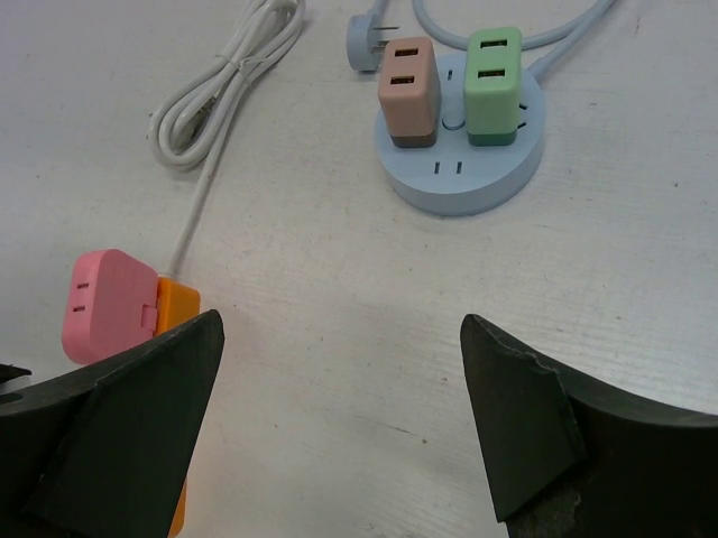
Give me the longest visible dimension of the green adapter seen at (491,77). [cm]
5.7 cm or so.
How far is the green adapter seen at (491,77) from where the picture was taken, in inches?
About 8.2 in.
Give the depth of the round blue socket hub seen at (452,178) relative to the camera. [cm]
Maybe 24.9 cm.
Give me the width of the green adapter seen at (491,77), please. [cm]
roughly 2.6 cm
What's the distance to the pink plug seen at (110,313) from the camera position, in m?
Somewhere near 0.237 m.
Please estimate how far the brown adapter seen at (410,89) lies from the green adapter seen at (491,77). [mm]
Best guess: 40 mm.
